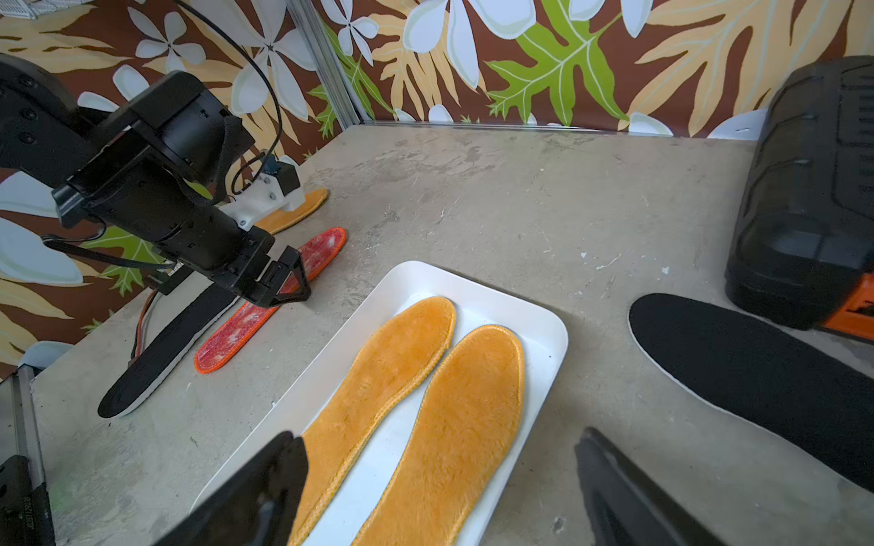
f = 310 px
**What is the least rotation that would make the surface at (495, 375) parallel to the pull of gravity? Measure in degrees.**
87°.

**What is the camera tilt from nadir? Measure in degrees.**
45°.

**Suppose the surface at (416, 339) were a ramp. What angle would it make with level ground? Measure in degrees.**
7°.

